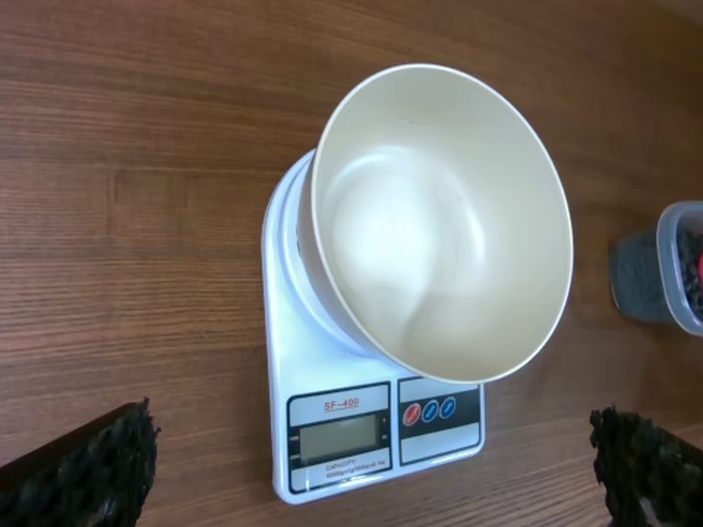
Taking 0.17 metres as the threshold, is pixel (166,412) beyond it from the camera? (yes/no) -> yes
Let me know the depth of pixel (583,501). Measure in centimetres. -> 38.5 centimetres
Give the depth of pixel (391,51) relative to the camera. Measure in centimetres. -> 37.1 centimetres
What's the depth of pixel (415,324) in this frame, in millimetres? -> 292 millimetres
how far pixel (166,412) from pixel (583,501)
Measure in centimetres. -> 34.2 centimetres
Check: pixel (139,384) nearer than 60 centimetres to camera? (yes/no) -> yes
